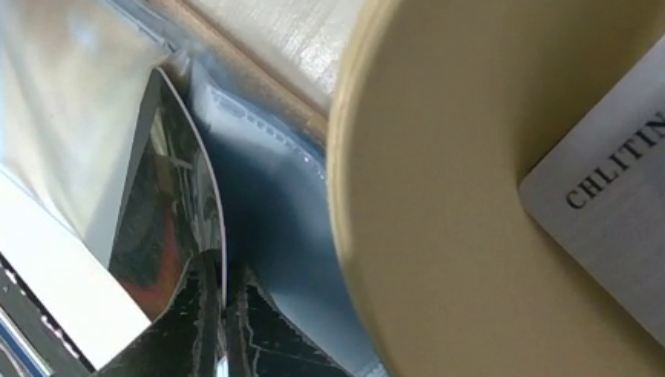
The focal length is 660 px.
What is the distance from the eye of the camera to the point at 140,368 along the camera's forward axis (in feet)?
0.267

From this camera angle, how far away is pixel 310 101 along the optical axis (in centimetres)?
11.7

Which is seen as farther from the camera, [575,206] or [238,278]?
[238,278]

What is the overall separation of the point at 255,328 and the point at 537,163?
45mm

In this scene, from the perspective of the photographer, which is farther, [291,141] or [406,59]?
[291,141]

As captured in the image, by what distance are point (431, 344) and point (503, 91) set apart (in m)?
0.029

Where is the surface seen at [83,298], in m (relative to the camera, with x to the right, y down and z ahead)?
(-0.090, 0.040, 0.229)

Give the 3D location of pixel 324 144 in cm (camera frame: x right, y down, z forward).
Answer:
(-0.2, -0.8, 11.8)

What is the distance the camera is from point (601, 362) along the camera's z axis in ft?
0.273

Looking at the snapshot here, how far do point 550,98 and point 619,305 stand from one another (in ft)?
0.089

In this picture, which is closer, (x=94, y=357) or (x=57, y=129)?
(x=57, y=129)

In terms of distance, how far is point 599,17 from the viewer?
75 millimetres

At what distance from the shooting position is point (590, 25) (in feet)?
0.249

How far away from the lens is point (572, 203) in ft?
0.270

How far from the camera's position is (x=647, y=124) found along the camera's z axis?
7.3 cm

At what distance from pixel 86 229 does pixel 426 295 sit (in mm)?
144

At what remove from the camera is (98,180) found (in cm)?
17.2
